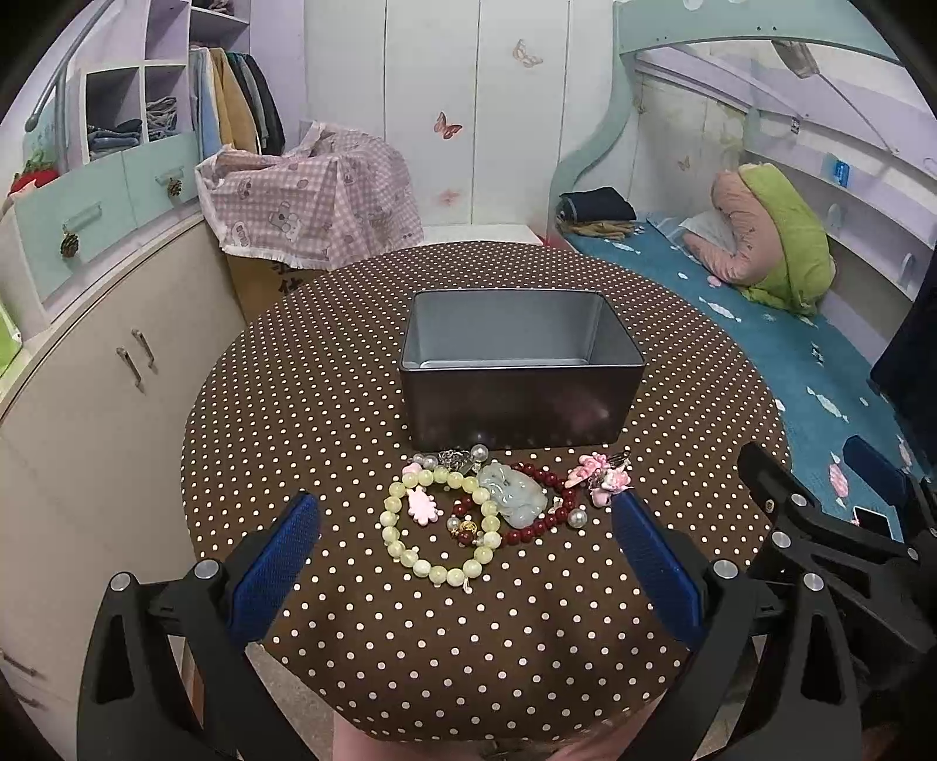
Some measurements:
- What would the jade pendant at (512,490) measure tip to tip? I need it in centimeters. Answer in JSON.
- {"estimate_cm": 4.3}
- Tell me the distance between the brown polka-dot cloth at (328,374) and the jade pendant at (512,490). I need it in centimeters. Answer in JSON.
- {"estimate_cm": 19.1}
- 1cm wide hole, the jade pendant at (512,490) pass or not
Answer in JSON.
- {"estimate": false}
- The brown polka-dot cloth at (328,374) — depth? I need it in centimeters. Answer in JSON.
- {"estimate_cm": 30.0}
- distance camera the jade pendant at (512,490)
I need it in centimeters. Answer in JSON.
- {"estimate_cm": 20.3}
